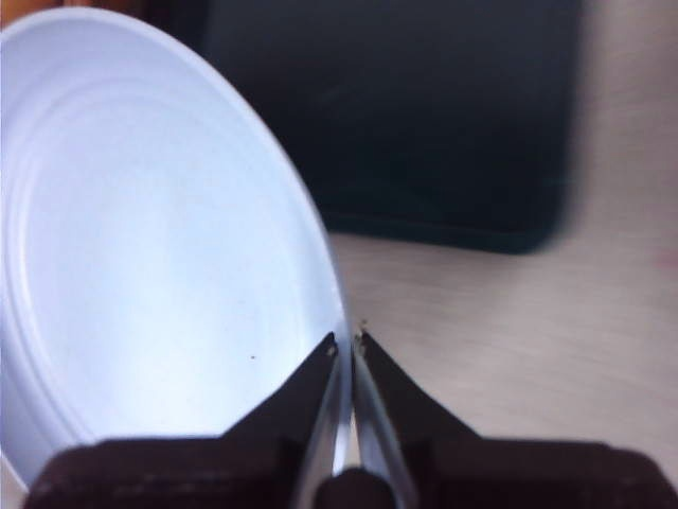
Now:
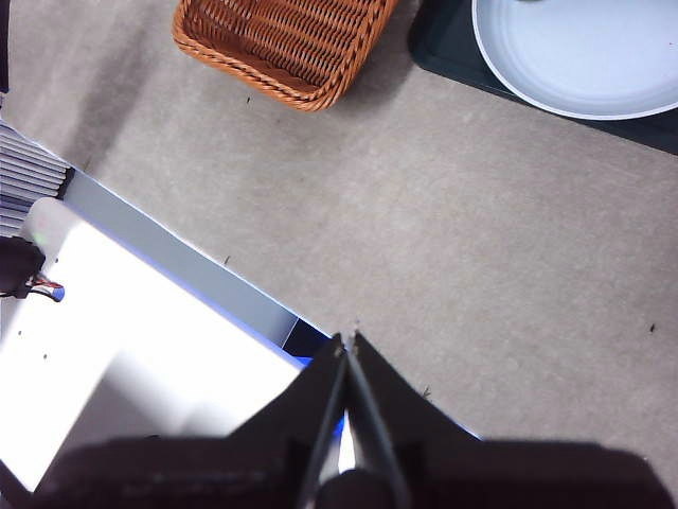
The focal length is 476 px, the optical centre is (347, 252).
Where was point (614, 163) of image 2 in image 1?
[418, 275]
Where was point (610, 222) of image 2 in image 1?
[437, 353]
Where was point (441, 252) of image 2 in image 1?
hidden
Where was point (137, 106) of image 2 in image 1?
out of view
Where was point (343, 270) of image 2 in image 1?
hidden
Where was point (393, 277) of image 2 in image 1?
hidden
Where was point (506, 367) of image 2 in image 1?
out of view
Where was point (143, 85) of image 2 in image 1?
out of view
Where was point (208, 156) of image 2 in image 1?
out of view
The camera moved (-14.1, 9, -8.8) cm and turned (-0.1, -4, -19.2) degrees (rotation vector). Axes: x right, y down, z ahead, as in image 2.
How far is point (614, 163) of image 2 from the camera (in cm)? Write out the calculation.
In image 1: (418, 275)
Lens distortion: small
With the camera's turn undone = (418, 275) rotated by (0.1, 4, 19.2) degrees = (440, 302)
Shift in x = 440 − 614 = -174 px
Pixels from centre = 440 − 347 = 93 px
Depth = (focal length × move right − pixels from centre × move ahead) ÷ shift = (476 × (-14.1) − 93 × (-8.8)) ÷ (-174) = (-6711.6 − (-818.4)) ÷ (-174) = -5893.2 ÷ (-174) = 33.9 cm
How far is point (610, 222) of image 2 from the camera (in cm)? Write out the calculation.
In image 1: (437, 353)
Lens distortion: small
With the camera's turn undone = (437, 353) rotated by (0.1, 4, 19.2) degrees = (432, 383)
Shift in x = 432 − 610 = -178 px
Pixels from centre = 432 − 347 = 85 px
Depth = (focal length × move right − pixels from centre × move ahead) ÷ shift = (476 × (-14.1) − 85 × (-8.8)) ÷ (-178) = (-6711.6 − (-748)) ÷ (-178) = -5963.6 ÷ (-178) = 33.5 cm
